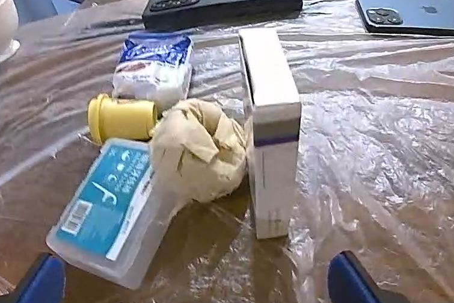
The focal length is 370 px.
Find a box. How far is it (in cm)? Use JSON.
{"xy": [271, 97], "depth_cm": 11.6}
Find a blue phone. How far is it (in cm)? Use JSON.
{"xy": [385, 11], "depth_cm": 28.0}
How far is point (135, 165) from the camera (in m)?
0.201
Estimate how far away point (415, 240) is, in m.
0.162
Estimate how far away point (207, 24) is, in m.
0.321
